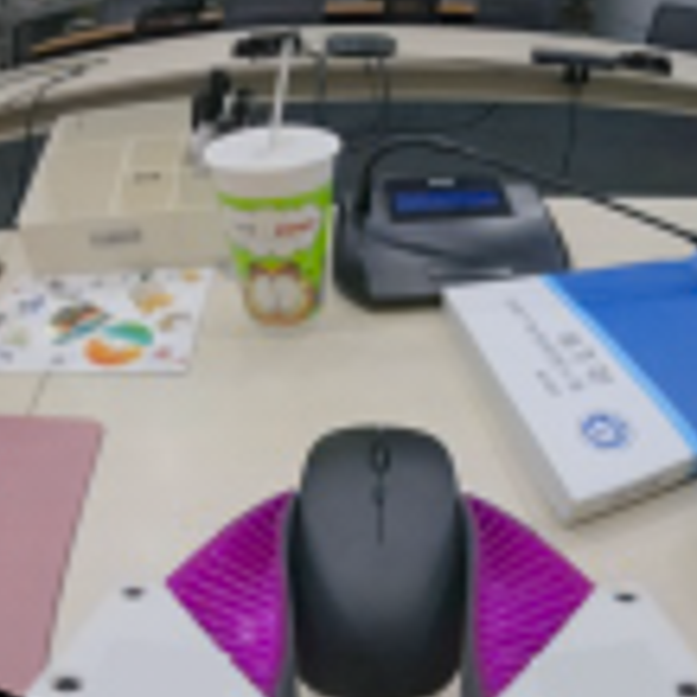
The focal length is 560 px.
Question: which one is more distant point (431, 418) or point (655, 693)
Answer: That would be point (431, 418).

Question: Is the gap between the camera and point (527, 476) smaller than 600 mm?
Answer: yes

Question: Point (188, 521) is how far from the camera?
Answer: 287 mm.

